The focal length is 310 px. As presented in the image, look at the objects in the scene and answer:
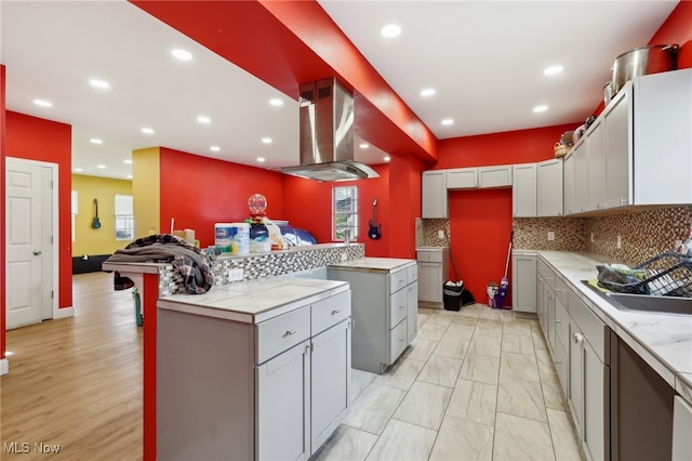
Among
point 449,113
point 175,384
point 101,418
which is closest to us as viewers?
point 175,384

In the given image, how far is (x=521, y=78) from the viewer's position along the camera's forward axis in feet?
10.3

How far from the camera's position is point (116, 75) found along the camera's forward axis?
308 cm

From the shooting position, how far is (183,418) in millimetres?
1556

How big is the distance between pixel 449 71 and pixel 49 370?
4665 millimetres

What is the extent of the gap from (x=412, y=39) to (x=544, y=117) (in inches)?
111

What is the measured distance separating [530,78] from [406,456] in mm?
3476

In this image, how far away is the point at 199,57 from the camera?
9.16 ft

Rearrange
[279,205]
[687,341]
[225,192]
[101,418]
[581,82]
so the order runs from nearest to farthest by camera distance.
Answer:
[687,341] < [101,418] < [581,82] < [225,192] < [279,205]

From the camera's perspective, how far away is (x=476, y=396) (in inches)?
95.2

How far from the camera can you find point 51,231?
14.8 ft

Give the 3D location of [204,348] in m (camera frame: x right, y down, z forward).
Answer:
(-0.67, 0.56, 1.49)

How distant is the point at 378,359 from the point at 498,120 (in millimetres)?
3638

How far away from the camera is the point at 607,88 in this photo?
2.44 m

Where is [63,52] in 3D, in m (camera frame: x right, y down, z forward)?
(-2.42, -1.52, 2.68)

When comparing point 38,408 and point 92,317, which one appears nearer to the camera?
point 38,408

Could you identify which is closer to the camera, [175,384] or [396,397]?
[175,384]

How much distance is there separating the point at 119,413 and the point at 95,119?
4.06 m

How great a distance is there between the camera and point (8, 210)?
4094 mm

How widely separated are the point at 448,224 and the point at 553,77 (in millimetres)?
2712

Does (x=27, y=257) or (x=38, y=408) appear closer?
(x=38, y=408)

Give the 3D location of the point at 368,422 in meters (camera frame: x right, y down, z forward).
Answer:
(0.15, 1.29, 2.10)

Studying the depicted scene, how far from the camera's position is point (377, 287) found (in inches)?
110
